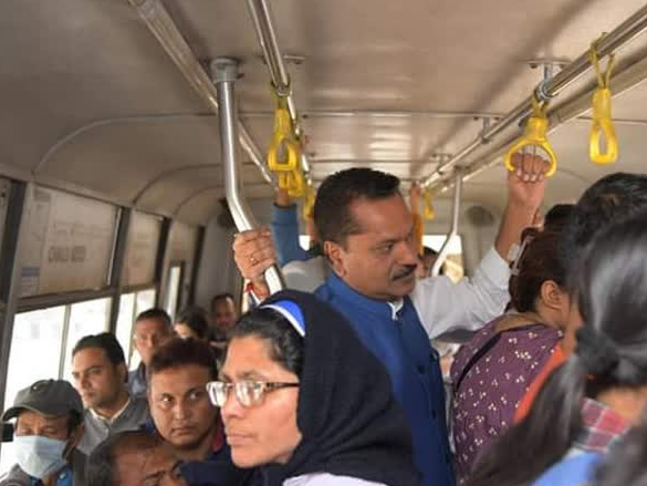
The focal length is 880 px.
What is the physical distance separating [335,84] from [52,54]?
3.47 ft

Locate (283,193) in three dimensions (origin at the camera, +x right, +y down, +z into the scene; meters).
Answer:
(-0.14, -0.17, 3.10)

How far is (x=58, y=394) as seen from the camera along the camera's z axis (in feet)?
10.8

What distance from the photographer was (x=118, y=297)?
628cm

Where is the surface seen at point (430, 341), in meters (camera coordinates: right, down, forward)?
(0.32, 0.30, 2.64)

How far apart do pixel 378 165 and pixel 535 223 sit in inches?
118

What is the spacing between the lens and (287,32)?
2.66m

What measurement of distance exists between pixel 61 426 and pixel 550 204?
4810 millimetres

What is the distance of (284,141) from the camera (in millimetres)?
2698

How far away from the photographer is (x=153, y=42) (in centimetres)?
281

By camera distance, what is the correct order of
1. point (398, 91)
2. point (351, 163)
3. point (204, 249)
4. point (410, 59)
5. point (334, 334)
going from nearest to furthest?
1. point (334, 334)
2. point (410, 59)
3. point (398, 91)
4. point (351, 163)
5. point (204, 249)

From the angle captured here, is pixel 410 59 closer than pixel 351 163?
Yes

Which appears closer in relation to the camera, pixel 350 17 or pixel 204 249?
pixel 350 17

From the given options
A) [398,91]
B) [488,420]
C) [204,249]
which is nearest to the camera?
[488,420]

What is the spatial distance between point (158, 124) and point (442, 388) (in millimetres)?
2396

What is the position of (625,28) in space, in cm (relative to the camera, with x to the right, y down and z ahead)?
(66, -47, 191)

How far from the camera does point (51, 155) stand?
4211 millimetres

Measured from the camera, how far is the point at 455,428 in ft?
6.87

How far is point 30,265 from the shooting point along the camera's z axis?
4.45 meters

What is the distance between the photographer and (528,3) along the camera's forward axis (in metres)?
2.31

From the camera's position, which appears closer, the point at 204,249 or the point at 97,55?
the point at 97,55

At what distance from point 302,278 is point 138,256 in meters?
4.08

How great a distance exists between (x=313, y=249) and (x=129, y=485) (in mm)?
1218
